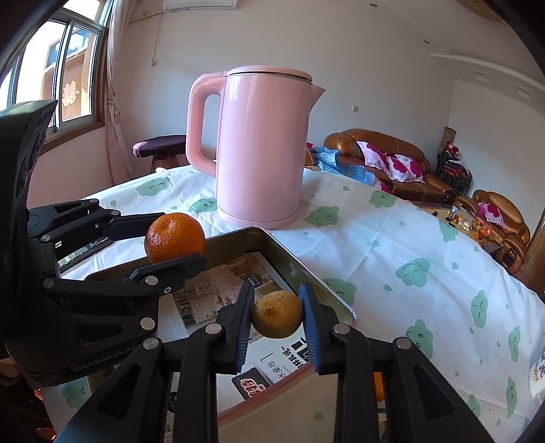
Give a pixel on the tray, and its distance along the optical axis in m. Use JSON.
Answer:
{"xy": [272, 244], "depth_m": 0.218}

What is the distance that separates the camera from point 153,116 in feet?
5.57

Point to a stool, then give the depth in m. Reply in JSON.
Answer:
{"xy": [159, 146], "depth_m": 1.486}

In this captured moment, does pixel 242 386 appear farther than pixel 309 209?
No

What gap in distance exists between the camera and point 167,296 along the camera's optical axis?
184 mm

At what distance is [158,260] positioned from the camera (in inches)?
4.96

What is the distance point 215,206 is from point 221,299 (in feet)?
0.64

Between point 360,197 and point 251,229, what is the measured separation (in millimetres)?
212

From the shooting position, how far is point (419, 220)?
28.5 cm

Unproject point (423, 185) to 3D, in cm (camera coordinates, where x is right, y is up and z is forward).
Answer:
(200.5, 65.7, 224.3)

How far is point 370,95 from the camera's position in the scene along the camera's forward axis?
2.20 metres

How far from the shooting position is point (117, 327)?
64 millimetres

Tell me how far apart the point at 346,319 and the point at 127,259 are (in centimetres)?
25.5

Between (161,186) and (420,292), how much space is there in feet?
1.51

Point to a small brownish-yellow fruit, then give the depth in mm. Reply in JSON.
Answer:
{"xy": [278, 313], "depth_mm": 94}

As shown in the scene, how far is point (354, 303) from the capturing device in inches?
8.13

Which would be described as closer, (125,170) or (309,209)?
(309,209)

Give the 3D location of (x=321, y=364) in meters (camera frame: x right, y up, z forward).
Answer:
(0.016, -0.045, 0.062)

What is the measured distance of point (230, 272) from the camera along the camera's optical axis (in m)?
0.23

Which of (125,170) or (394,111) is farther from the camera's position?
(394,111)
